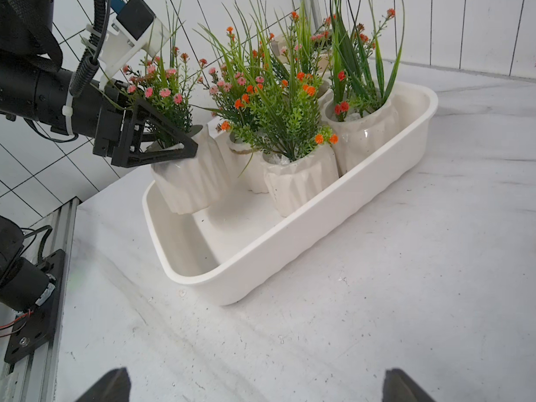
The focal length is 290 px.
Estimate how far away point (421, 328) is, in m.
0.238
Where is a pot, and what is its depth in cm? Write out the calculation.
Pixel: (192, 179)
Edges: (159, 189), (221, 154)
Span in the image = √((221 − 159)² + (189 − 154)²) = 71 px
Actual span ≈ 8.5 cm
Distance = focal length × actual span ÷ span in the image = 290 × 8.5 ÷ 71 = 34.7 cm
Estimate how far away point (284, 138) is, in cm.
31.1
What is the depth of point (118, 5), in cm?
28.6
